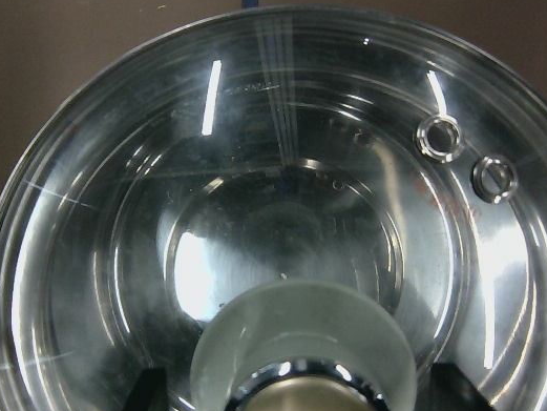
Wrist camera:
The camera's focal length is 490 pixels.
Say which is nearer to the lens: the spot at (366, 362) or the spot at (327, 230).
spot at (366, 362)
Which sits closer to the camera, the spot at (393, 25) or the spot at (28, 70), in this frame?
spot at (393, 25)
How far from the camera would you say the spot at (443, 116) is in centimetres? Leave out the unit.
18.9
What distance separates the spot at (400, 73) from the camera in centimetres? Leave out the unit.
18.1
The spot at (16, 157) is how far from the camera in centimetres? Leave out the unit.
30.4
